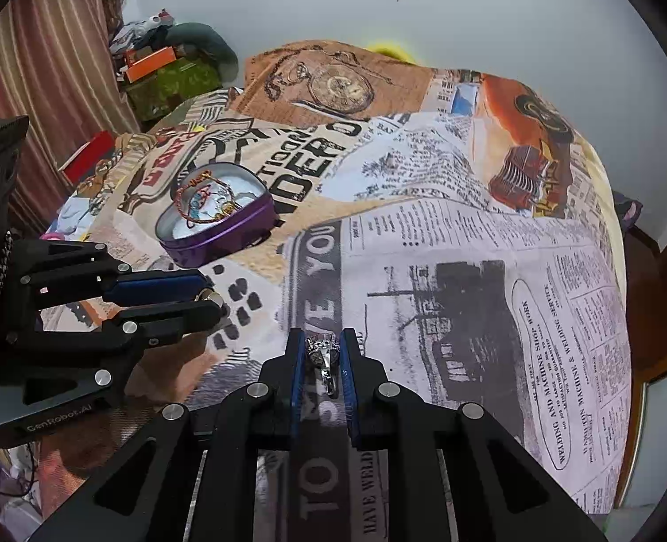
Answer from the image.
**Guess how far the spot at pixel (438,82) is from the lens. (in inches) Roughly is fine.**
20 inches

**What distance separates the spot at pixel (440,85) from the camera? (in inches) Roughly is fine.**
20 inches

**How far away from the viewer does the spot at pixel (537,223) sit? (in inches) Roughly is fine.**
8 inches

